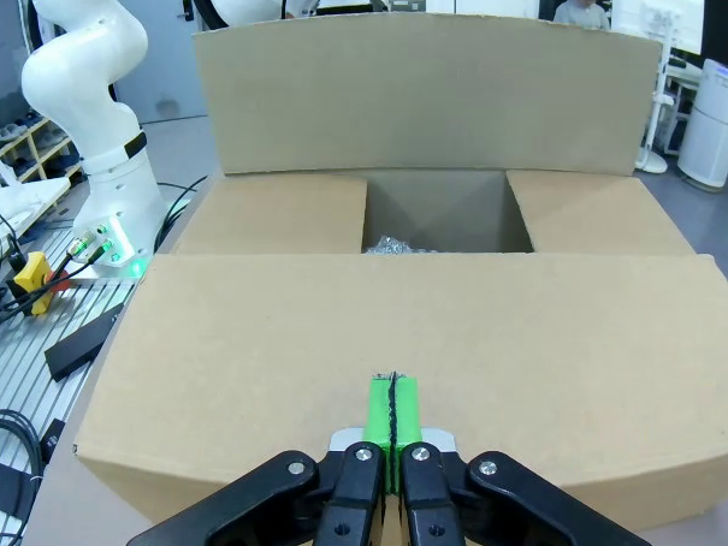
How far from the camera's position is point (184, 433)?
0.15m

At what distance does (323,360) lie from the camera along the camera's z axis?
178mm

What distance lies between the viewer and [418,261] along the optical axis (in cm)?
20.8

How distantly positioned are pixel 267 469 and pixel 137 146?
65.8cm

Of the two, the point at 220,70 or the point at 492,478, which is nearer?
the point at 492,478

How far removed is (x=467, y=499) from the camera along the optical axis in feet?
0.29

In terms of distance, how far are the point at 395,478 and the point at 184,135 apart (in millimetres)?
3597

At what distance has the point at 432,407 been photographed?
6.29 inches

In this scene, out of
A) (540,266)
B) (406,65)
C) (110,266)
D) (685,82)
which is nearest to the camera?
(540,266)

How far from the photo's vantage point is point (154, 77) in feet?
10.77

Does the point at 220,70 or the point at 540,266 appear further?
the point at 220,70

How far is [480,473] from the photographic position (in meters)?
0.09

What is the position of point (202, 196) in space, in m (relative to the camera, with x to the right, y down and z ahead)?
(-0.209, -0.100, 0.533)

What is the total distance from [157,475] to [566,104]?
0.34 metres

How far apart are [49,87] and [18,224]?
17.30 inches

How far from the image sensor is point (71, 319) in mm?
581

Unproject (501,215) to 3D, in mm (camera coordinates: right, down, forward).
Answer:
(115, -48, 352)

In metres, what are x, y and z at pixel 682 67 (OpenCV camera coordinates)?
(2.274, -1.487, 2.262)

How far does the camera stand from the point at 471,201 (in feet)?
1.14

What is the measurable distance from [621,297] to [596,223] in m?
0.09

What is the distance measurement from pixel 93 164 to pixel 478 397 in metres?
0.65

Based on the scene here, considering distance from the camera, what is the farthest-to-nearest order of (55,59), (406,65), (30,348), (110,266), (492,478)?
(110,266) > (30,348) > (55,59) > (406,65) > (492,478)

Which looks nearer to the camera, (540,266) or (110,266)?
(540,266)
